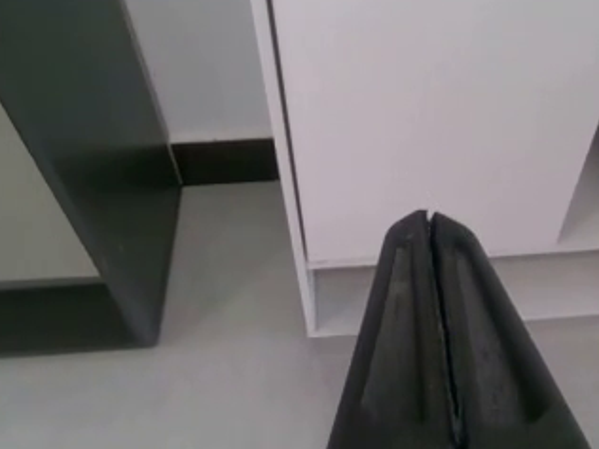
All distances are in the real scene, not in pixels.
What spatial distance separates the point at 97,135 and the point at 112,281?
0.15 metres

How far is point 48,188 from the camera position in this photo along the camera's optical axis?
570mm

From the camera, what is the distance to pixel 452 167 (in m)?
0.55

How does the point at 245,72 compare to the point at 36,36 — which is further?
the point at 245,72

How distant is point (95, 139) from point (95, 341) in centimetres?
25.1

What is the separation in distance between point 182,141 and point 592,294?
1.928 ft

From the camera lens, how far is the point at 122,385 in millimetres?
743

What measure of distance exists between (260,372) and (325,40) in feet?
1.37

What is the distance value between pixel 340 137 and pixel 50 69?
0.26 m

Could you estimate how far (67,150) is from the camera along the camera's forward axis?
588 mm

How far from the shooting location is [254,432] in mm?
687

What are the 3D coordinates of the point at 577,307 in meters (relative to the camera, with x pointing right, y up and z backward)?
(0.338, -0.101, -0.713)

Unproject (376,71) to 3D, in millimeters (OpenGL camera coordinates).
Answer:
(60, 117, -477)

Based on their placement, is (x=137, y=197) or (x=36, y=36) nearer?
(x=36, y=36)

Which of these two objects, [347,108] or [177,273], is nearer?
[347,108]

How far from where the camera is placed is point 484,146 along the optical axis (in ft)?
1.74

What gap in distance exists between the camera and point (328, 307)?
760 millimetres

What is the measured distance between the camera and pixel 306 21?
451mm

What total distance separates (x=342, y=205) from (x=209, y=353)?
286mm

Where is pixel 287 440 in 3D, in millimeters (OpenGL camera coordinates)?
(-13, -239, -677)

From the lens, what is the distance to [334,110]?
507 millimetres
